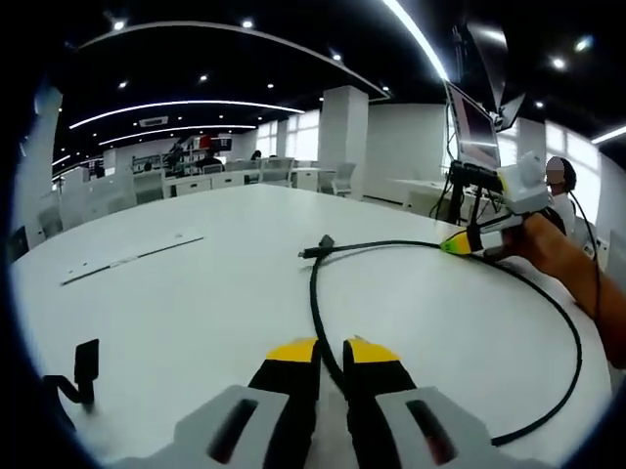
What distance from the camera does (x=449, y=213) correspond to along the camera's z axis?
606mm

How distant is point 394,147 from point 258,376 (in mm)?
5134

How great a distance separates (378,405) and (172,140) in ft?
24.957

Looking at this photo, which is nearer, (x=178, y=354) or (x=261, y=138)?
(x=178, y=354)

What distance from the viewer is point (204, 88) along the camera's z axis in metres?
2.978

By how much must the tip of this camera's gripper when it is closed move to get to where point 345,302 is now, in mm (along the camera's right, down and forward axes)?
(18, 2, 48)

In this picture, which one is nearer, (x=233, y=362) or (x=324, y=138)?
(x=233, y=362)

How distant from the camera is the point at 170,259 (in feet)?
0.697

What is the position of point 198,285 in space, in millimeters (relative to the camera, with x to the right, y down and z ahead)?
(-129, 44, 172)

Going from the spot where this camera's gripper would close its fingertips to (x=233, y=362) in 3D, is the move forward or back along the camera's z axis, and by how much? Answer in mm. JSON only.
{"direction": "back", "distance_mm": 21}

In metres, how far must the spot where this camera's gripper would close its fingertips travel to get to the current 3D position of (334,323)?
0.027

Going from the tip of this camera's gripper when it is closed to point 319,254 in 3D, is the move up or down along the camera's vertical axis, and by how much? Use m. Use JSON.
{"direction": "up", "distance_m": 0.035}

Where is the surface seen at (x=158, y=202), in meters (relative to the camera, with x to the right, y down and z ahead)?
(-0.606, -0.138, 0.549)

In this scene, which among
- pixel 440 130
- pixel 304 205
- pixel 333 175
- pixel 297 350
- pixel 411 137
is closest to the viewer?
pixel 297 350

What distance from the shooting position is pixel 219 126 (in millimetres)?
5162

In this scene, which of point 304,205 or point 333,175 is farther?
point 333,175

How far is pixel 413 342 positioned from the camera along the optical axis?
0.418ft

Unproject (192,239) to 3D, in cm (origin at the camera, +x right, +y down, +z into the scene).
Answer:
(-21.3, -0.2, 27.4)

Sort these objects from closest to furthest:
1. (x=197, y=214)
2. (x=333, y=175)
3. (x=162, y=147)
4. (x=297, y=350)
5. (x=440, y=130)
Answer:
1. (x=297, y=350)
2. (x=197, y=214)
3. (x=333, y=175)
4. (x=440, y=130)
5. (x=162, y=147)

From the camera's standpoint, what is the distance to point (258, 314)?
0.150m

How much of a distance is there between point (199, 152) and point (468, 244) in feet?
20.306

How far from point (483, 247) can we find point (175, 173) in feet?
18.700

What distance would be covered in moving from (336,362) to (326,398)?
0.083ft

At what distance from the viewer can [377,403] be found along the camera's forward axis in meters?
0.049

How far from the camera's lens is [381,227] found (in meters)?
0.384

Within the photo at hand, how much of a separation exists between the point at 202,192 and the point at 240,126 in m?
6.540

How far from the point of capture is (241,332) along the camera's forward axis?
5.06 inches
